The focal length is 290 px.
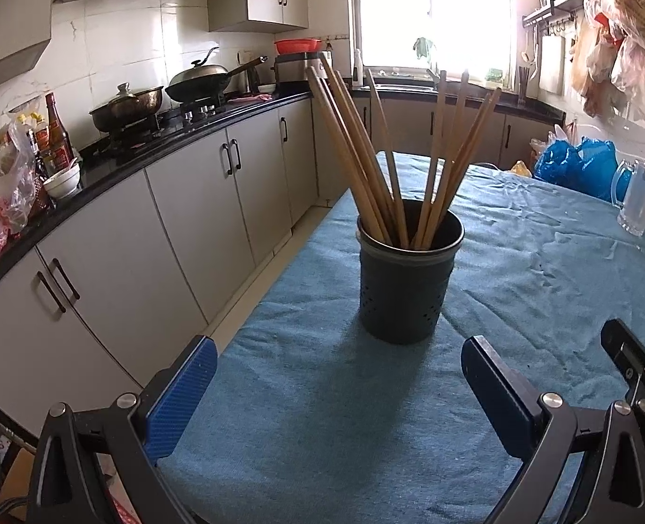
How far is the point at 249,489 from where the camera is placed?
0.145 meters

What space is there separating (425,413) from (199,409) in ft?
0.568

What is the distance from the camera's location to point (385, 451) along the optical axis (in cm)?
16.4

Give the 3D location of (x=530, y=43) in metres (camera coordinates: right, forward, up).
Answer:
(1.256, 1.040, 1.350)

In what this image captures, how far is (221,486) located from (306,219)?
1.684 meters

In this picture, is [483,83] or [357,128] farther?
[483,83]

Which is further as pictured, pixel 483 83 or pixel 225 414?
pixel 483 83

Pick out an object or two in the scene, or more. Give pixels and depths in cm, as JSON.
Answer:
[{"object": "blue tablecloth", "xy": [305, 433], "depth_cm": 18.0}, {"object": "dark perforated utensil holder", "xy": [406, 286], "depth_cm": 19.5}]

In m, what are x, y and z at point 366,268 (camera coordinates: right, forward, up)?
(0.032, 0.212, -0.005)

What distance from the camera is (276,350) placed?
0.238 meters

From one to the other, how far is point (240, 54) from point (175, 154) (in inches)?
50.21

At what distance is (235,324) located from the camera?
1.165 metres

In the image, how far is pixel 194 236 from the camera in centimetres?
94.7

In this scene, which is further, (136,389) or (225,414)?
(136,389)

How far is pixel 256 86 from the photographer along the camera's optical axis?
1.528 m

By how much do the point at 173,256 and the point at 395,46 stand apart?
1963 mm

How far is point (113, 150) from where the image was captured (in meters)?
0.800

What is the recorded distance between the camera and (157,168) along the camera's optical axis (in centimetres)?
72.7
